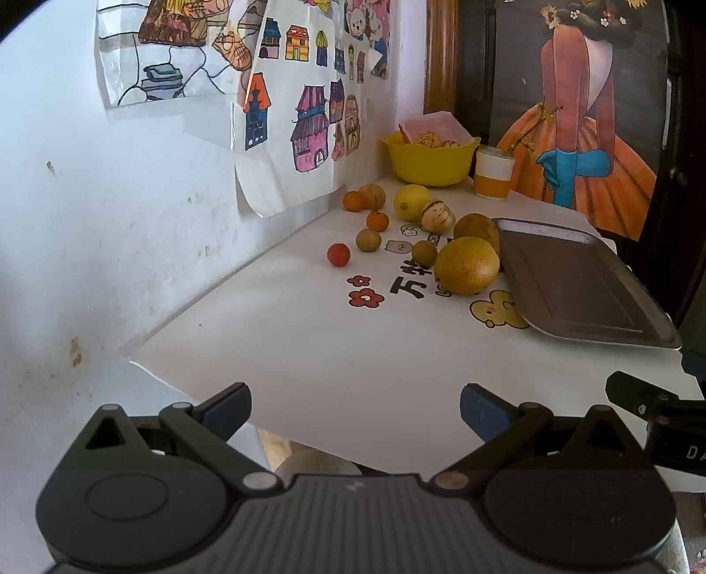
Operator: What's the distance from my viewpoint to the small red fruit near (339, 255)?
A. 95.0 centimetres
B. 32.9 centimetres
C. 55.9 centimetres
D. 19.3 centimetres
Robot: B. 32.9 centimetres
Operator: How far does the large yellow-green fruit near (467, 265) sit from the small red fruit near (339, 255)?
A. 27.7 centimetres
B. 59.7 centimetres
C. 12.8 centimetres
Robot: C. 12.8 centimetres
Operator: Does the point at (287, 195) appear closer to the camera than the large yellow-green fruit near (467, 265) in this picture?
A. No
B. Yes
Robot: A. No
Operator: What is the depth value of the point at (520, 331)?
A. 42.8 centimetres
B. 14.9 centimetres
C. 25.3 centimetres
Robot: C. 25.3 centimetres
